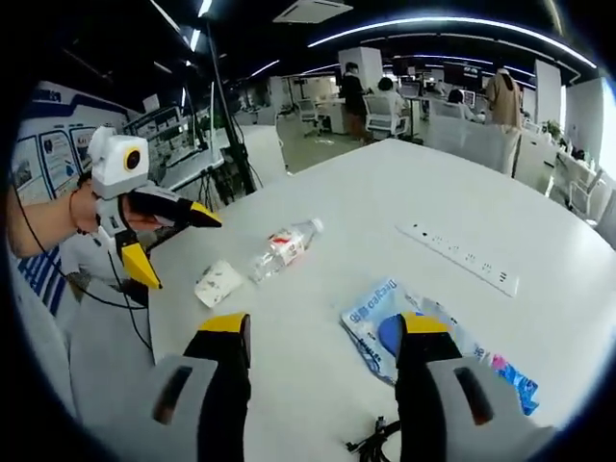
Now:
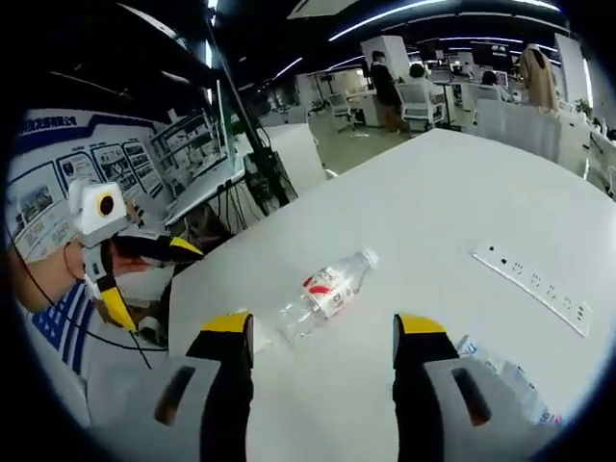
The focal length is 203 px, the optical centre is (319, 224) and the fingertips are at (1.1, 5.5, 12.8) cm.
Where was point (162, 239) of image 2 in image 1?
[182, 201]
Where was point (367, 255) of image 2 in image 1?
[315, 223]
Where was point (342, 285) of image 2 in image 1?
[296, 240]
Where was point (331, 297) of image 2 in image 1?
[288, 247]
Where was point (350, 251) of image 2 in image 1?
[304, 220]
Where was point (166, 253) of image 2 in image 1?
[184, 216]
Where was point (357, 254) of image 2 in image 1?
[308, 222]
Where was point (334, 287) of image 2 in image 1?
[290, 240]
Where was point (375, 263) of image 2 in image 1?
[322, 228]
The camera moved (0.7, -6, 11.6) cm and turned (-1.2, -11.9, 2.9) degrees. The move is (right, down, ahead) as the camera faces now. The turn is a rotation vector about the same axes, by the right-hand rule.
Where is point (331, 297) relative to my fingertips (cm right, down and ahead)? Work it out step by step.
In image 1: (288, 247)
Lens distortion: too large to triangulate
Estimated depth: about 24.6 cm
Right of the camera: about 1.6 cm
Down from the camera: about 9.3 cm
Offset = (right, down, depth) - fingertips = (1.6, 9.3, 24.6) - (1.1, 5.5, 12.8) = (0.5, 3.8, 11.8) cm
Between the fingers? no
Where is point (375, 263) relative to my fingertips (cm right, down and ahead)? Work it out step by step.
In image 1: (322, 228)
Lens distortion: small
Without the rotation = (322, 228) rotated by (1.2, 11.9, -2.9) degrees = (365, 223)
Shift in y = 223 - 263 = -40 px
Pixels from centre = 223 - 224 = -1 px
Depth = (focal length * move down - pixels from centre * move ahead) / shift = (203 * (-6) - (-1) * 11.6) / (-40) = (-1218 - (-11.6)) / (-40) = -1206.4 / (-40) = 30.2 cm
Right of the camera: about 8.7 cm
Down from the camera: about 6.0 cm
Offset = (right, down, depth) - fingertips = (8.7, 6.0, 30.2) - (1.1, 5.5, 12.8) = (7.6, 0.5, 17.4) cm
Between the fingers? no
